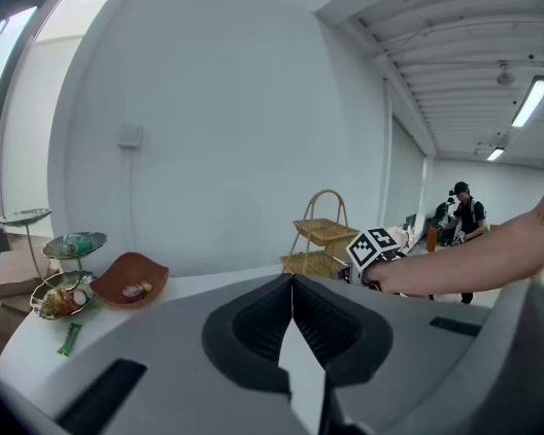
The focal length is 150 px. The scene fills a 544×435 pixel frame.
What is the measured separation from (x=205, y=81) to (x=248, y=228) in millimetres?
670

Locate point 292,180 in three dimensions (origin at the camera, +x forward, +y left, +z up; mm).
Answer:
(793, -104, 192)

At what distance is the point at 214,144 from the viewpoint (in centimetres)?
57.8

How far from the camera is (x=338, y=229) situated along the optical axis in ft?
1.639

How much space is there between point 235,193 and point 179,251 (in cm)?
34.0

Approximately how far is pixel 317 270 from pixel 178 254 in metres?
0.575

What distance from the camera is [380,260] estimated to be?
263mm

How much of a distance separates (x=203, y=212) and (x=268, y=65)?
767mm

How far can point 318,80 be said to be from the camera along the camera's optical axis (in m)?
0.705

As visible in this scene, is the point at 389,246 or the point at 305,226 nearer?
the point at 389,246

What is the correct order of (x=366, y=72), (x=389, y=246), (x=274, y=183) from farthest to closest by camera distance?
1. (x=366, y=72)
2. (x=274, y=183)
3. (x=389, y=246)

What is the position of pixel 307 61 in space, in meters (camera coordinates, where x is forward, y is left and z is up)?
(0.633, -0.185, 0.916)

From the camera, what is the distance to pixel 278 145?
70.6 centimetres

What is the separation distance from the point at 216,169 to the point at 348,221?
3.308 feet

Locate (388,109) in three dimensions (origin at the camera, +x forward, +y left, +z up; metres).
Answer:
(1.133, -1.225, 1.126)

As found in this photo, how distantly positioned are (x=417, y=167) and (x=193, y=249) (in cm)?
403.8

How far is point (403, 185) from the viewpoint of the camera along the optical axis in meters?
1.996

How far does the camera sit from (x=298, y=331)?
35.8cm

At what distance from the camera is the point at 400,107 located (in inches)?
55.63

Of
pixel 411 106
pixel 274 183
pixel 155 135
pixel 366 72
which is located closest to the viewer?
pixel 155 135

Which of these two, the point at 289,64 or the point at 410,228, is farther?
the point at 410,228

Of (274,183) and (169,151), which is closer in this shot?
(169,151)

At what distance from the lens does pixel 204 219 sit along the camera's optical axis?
63.6 cm
